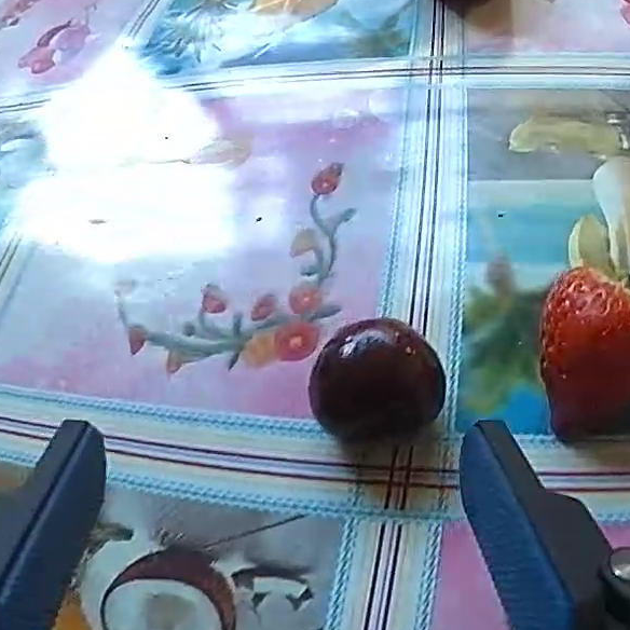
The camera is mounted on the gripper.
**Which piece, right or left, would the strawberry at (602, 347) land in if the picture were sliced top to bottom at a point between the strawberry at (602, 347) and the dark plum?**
right

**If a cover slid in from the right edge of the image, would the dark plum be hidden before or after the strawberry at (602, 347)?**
after

